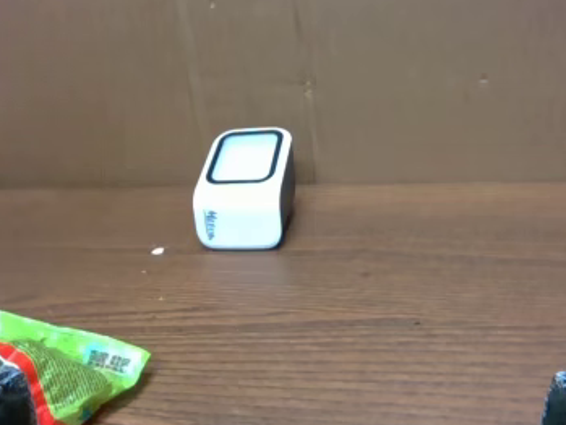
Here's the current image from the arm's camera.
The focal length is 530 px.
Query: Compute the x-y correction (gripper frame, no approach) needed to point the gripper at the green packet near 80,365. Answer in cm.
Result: 14.1 centimeters left / 17.5 centimeters down
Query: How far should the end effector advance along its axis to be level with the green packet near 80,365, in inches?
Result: 8.2 inches
